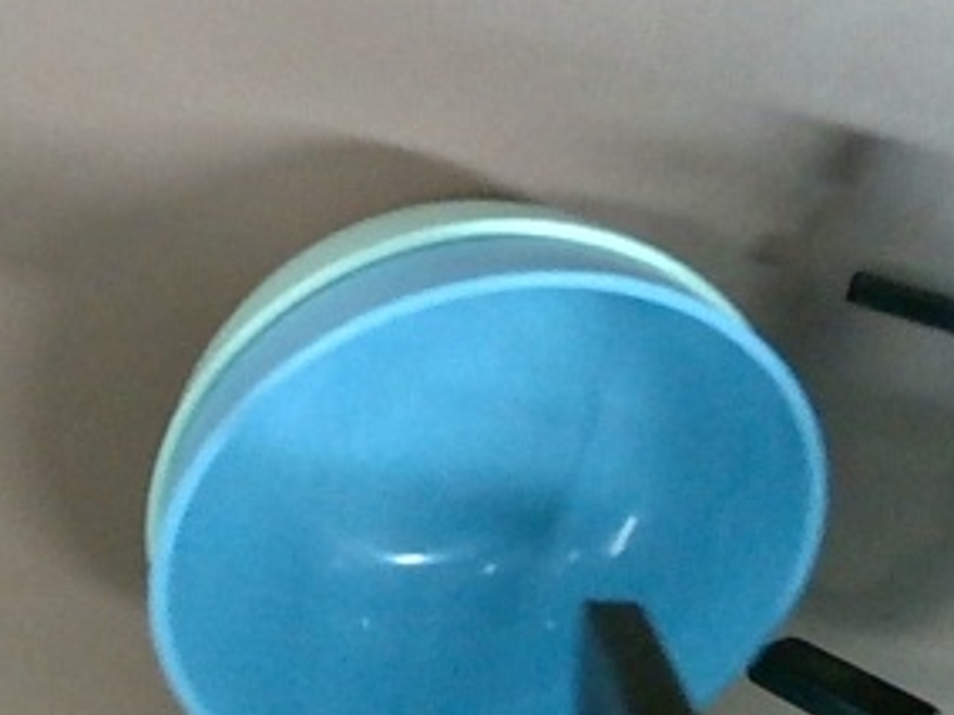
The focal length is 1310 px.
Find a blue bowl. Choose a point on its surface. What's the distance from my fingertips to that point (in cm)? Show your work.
Where the fingertips would meet: at (244, 684), depth ≈ 16.4 cm
Blue bowl: at (505, 427), depth ≈ 30.1 cm
Forward = object depth - fingertip depth = 30.1 - 16.4 = 13.7 cm
Right of the fingertips ≈ 5.2 cm
Down from the fingertips ≈ -0.8 cm
Total distance = √(forward² + right² + down²) = √(13.7² + 5.2² + (-0.8)²) = 14.7 cm
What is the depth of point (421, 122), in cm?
28.9
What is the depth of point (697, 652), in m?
0.273
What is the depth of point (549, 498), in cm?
30.6
